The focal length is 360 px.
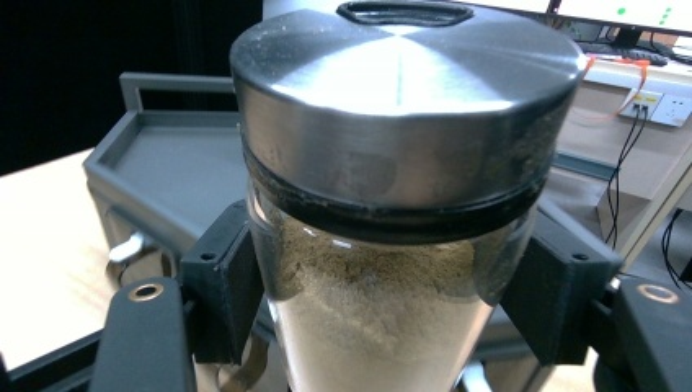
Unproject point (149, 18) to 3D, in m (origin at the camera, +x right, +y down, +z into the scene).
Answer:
(-0.607, -0.548, 1.091)

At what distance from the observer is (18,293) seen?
0.29 metres

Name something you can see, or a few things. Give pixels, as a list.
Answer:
- glass jar [384, 301]

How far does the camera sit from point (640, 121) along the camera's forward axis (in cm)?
112.3

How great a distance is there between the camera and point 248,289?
0.08 metres

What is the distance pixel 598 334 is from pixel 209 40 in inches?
55.72

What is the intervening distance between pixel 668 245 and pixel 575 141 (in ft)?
1.93

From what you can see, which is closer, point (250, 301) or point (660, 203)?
point (250, 301)

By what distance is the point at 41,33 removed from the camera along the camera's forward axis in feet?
2.91

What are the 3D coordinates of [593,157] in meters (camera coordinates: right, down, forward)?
(0.873, -0.135, 1.241)

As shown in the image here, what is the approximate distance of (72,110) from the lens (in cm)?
99.8

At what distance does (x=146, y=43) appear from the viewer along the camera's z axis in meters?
1.11

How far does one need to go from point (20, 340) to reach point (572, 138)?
1.47 metres

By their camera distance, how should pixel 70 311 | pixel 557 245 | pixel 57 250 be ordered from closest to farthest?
1. pixel 557 245
2. pixel 70 311
3. pixel 57 250

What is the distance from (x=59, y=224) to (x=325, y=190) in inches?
17.27

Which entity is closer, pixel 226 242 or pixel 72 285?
pixel 226 242

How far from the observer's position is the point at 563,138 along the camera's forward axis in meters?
1.26

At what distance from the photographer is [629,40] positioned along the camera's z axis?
1.23 meters
